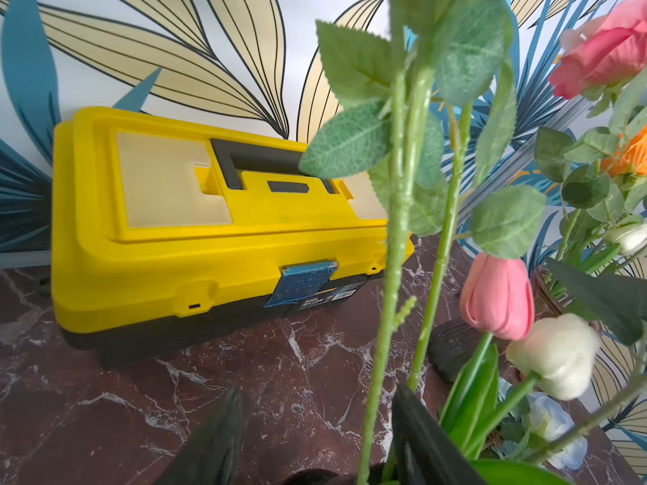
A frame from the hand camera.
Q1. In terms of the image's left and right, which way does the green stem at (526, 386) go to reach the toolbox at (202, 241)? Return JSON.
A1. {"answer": "left"}

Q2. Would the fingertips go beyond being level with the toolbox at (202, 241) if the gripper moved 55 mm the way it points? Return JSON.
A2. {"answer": false}

